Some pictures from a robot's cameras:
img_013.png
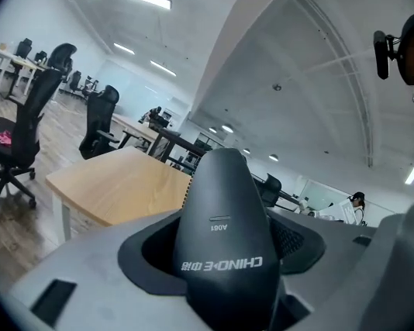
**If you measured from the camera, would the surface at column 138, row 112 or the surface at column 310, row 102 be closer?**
surface at column 310, row 102

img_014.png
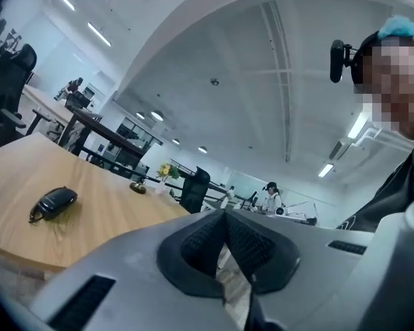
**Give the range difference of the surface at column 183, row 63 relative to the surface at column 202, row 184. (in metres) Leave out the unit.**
0.9

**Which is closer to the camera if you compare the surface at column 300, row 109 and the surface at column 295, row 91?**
surface at column 295, row 91

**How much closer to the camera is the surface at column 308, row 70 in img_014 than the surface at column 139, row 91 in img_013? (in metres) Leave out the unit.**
3.0

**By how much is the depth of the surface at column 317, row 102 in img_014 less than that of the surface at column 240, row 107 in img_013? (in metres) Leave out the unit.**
2.4

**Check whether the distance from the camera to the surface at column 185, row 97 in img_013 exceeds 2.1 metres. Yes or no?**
yes

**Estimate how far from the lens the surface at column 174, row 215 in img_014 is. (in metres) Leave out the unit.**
0.8

